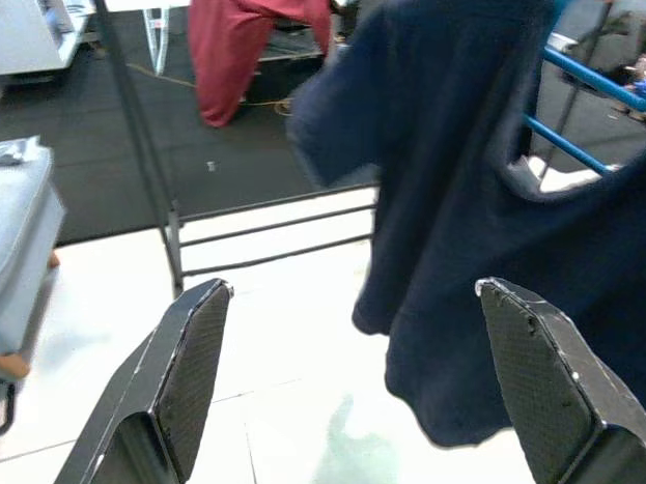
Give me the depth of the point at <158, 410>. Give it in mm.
68 millimeters.
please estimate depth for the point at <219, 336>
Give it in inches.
3.9 inches.
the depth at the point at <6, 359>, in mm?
797 millimeters.
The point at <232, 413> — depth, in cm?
81.8 centimeters.
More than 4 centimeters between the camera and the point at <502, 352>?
Yes.
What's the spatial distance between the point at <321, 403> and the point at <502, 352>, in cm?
80.6 centimeters.
